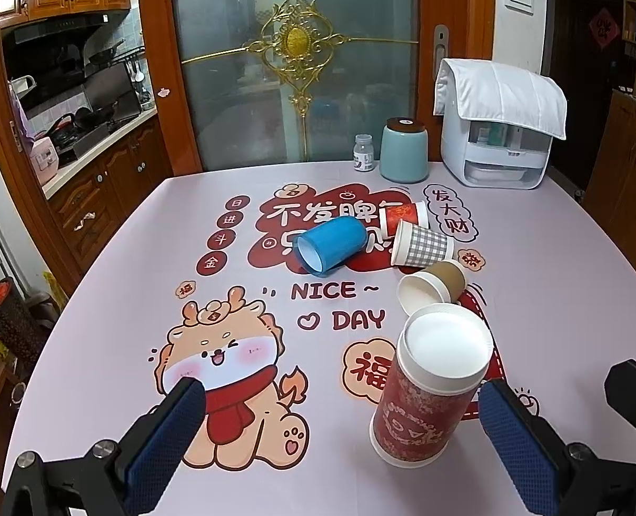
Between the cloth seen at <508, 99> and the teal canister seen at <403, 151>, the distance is 26.9 centimeters.
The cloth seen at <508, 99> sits 53.6 centimeters from the camera.
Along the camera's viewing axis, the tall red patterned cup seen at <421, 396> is 18.9 centimeters out.
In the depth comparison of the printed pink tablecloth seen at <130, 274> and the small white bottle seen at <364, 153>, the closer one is the printed pink tablecloth.
